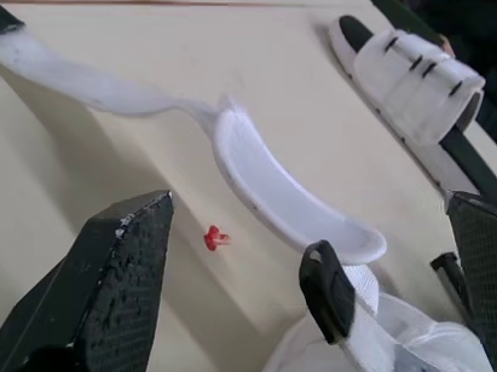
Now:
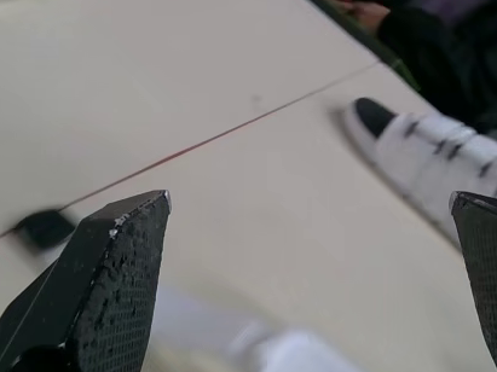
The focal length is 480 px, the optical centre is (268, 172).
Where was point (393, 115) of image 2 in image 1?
[375, 35]
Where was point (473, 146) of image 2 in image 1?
[447, 66]
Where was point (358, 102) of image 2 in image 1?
[343, 18]
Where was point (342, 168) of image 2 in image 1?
[319, 70]
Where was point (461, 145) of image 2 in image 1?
[436, 63]
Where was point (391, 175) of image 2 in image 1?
[365, 88]
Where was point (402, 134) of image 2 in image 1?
[381, 48]
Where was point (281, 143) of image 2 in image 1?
[261, 31]
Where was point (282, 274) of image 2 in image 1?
hidden
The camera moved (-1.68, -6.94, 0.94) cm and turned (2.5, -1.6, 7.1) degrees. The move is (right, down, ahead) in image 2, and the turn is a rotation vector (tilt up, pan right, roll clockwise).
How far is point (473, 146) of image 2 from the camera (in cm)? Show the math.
Same point in image 1: (447, 66)
Lens distortion: small
With the camera's turn undone = (447, 66) rotated by (-2.5, 1.6, -7.1) degrees = (447, 65)
Disparity in y = 65 - 146 = -81 px
Pixels from centre = 65 - 172 = -107 px
Depth = (focal length * move down - pixels from centre * move ahead) / disparity = (480 * (-6.94) - (-107) * 0.94) / (-81) = (-3331.2 - (-100.58)) / (-81) = -3230.62 / (-81) = 39.9 cm
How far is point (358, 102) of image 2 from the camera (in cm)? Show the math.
Same point in image 1: (343, 18)
Lens distortion: small
With the camera's turn undone = (343, 18) rotated by (-2.5, 1.6, -7.1) degrees = (337, 31)
Disparity in y = 31 - 102 = -71 px
Pixels from centre = 31 - 172 = -141 px
Depth = (focal length * move down - pixels from centre * move ahead) / disparity = (480 * (-6.94) - (-141) * 0.94) / (-71) = (-3331.2 - (-132.54)) / (-71) = -3198.66 / (-71) = 45.1 cm
